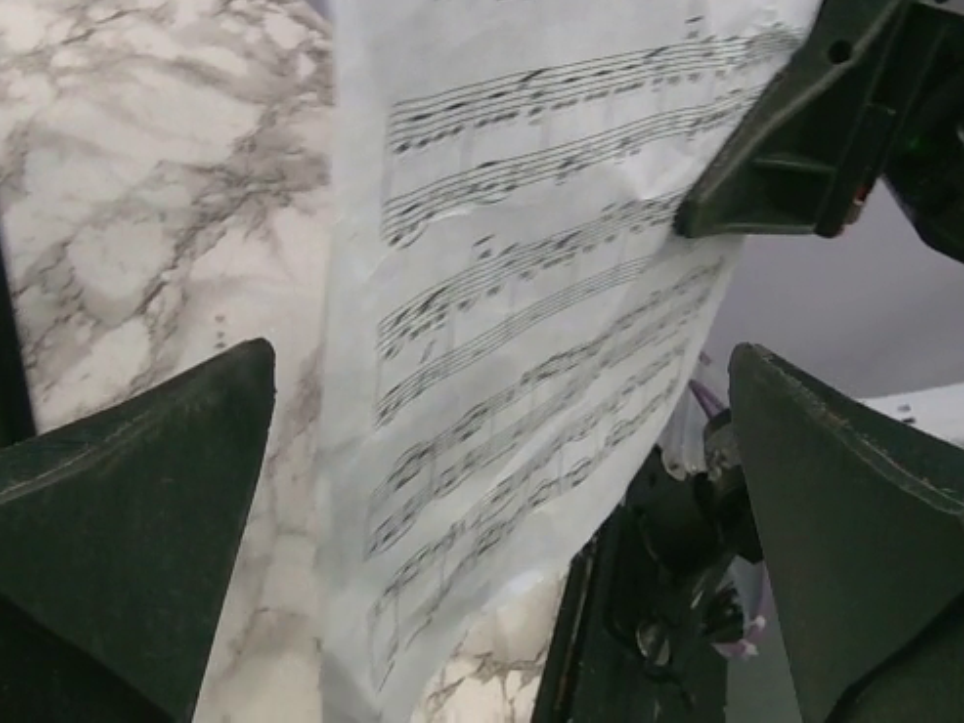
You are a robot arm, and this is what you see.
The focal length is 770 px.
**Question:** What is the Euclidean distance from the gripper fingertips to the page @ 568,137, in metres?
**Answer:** 0.051 metres.

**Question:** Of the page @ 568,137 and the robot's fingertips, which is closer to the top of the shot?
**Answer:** The page @ 568,137.

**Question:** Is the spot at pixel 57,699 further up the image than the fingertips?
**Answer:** No.

